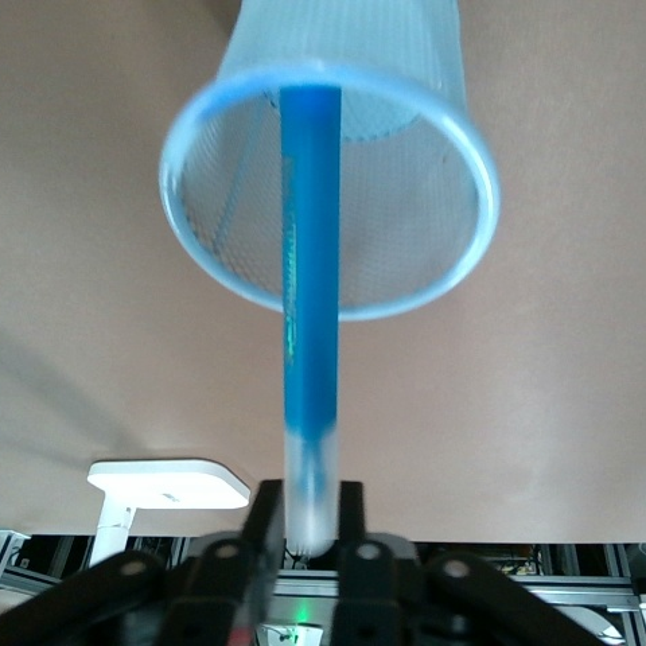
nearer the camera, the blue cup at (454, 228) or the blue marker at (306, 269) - The blue marker.
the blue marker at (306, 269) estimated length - 12 cm.
